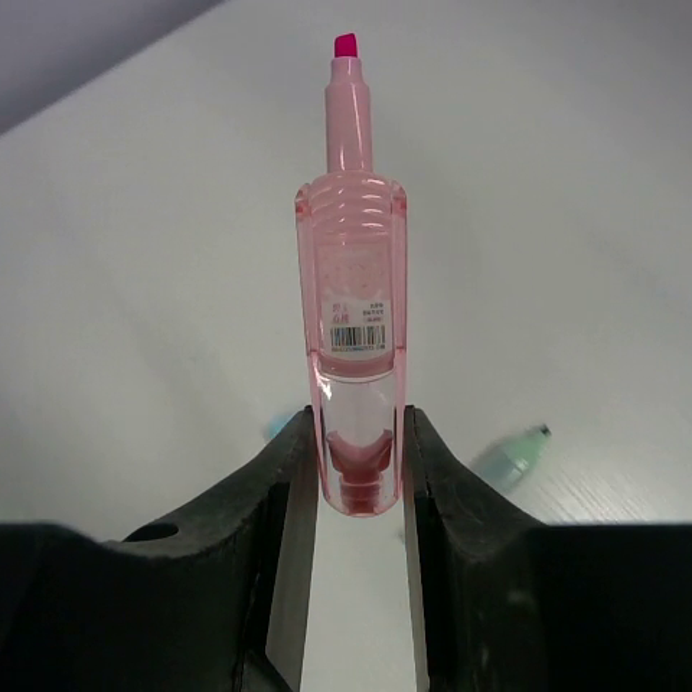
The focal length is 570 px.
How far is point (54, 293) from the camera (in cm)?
38.7
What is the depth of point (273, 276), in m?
0.38
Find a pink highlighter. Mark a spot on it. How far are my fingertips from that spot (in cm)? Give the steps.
Where the fingertips would meet: pixel (361, 424), depth ≈ 14.9 cm
Pink highlighter: pixel (352, 227), depth ≈ 13.4 cm
Ahead = object depth − fingertip depth = 13.4 − 14.9 = -1.5 cm
Right of the fingertips ≈ -0.2 cm
Down from the fingertips ≈ -4.8 cm
Straight-line distance = √(ahead² + right² + down²) = √((-1.5)² + (-0.2)² + (-4.8)²) = 5.0 cm
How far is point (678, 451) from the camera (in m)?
0.33
